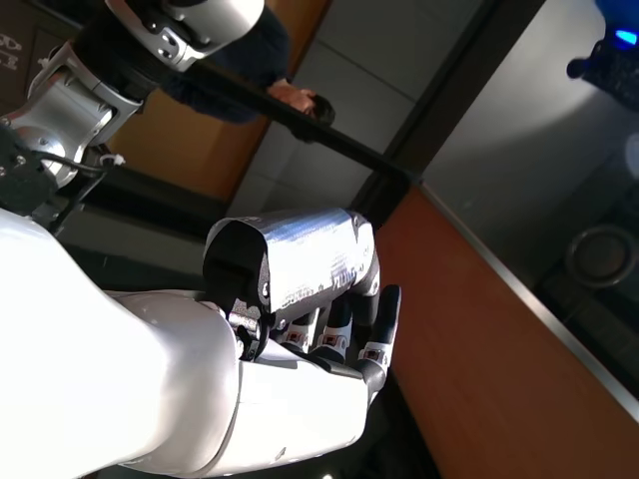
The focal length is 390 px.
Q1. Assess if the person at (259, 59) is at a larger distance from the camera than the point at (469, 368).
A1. yes

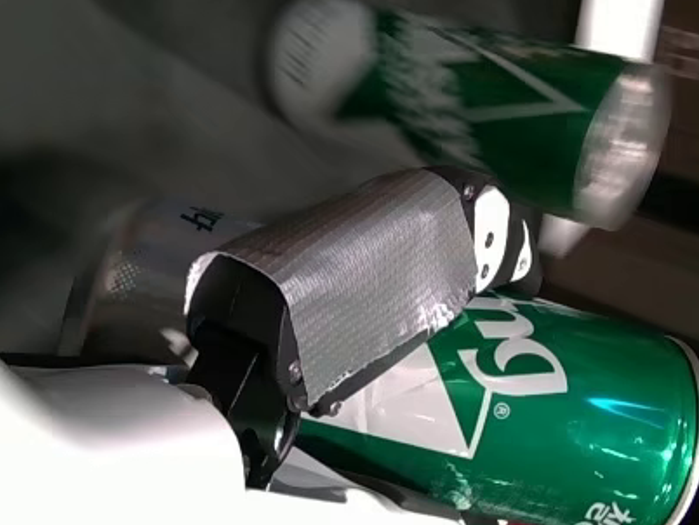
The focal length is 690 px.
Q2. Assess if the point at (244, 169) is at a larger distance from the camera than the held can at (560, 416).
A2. yes

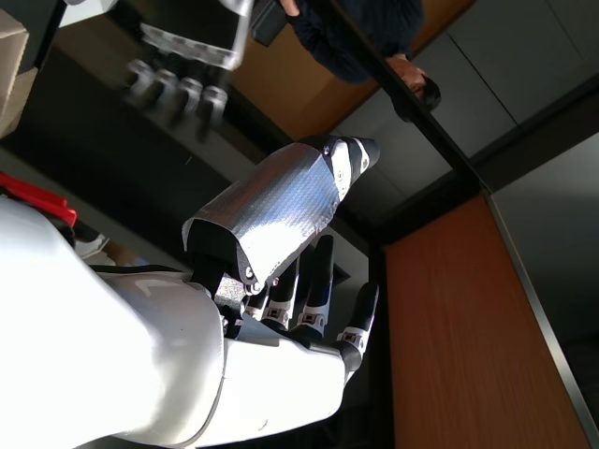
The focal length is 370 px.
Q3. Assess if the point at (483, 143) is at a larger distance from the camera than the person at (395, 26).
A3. yes

